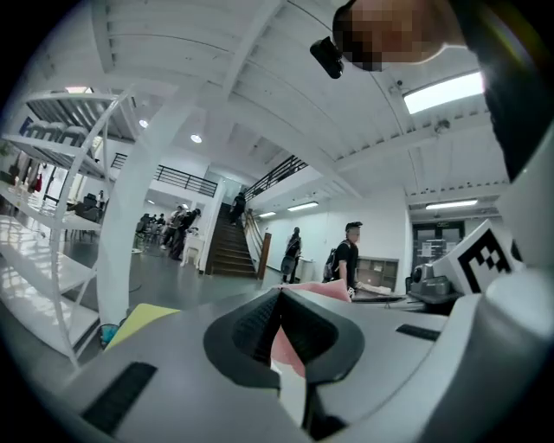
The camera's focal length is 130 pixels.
Question: Find out if the spot at (207, 184) is farther than 30 ft from the camera
Write 1 for yes and 0 for no.
Answer: 0

Question: Estimate the distance from the camera to the spot at (235, 275). I need it in feet.
Answer: 9.7 ft

Question: Estimate how far from the lens the spot at (380, 191) is. I need it in feet.
Answer: 8.2 ft

